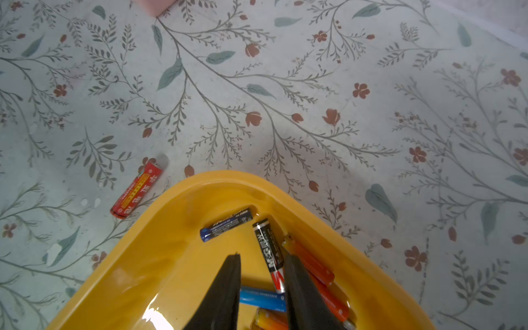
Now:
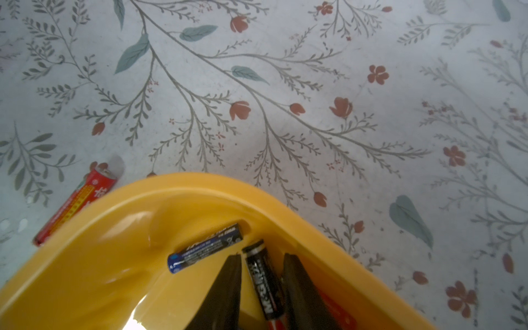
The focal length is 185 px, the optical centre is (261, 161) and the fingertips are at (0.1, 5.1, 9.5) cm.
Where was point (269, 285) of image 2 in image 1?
[272, 249]
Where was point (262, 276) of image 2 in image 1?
[266, 242]
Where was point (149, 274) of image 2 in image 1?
[187, 242]
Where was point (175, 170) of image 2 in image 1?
[205, 164]
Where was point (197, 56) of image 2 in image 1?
[219, 76]
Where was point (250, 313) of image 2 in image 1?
[257, 274]
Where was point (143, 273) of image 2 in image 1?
[183, 242]
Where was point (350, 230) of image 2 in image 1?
[335, 209]
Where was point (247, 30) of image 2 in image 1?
[258, 54]
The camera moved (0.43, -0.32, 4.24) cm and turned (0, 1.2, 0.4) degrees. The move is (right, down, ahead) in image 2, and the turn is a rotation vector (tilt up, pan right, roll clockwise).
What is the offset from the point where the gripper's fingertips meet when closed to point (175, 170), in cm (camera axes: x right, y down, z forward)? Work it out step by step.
Match in image 1: (205, 164)
Lens distortion: small
With the camera's turn undone = (205, 164) rotated by (0, -1.2, -0.4) degrees = (201, 164)
Parallax in x = 201 - 175 = 26 px
Pixels from centre = 201 - 261 = -60 px
Depth = (focal length * move right - pixels from centre * move ahead) / parallax = (185 * 0.43 - (-60) * 4.24) / 26 = (79.55 - (-254.4)) / 26 = 333.95 / 26 = 12.8 cm
Right of the camera = (x - centre x) * depth / focal length = (175 - 261) * 12.8 / 185 = -6.0 cm
Down from the camera = (y - centre y) * depth / focal length = (170 - 161) * 12.8 / 185 = 0.6 cm
Offset = (right, down, depth) - fingertips = (-6.0, 0.6, 12.8) - (0.1, 5.1, 9.5) = (-6.1, -4.5, 3.3) cm
Would closing now pinch that exact spot? no
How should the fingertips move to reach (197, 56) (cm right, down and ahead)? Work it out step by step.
Match in image 1: (219, 76)
Lens distortion: small
With the camera's turn undone = (219, 76) rotated by (0, -1.2, -0.4) degrees = (214, 76)
Parallax in y = 76 - 56 = 20 px
Pixels from centre = 76 - 161 = -85 px
Depth = (focal length * move down - pixels from centre * move ahead) / parallax = (185 * (-0.32) - (-85) * 4.24) / 20 = (-59.2 - (-360.4)) / 20 = 301.2 / 20 = 15.1 cm
Right of the camera ~ -5.3 cm
Down from the camera ~ -8.0 cm
Offset = (right, down, depth) - fingertips = (-5.3, -8.0, 15.1) - (0.1, 5.1, 9.5) = (-5.4, -13.1, 5.6) cm
Would closing now pinch that exact spot? no
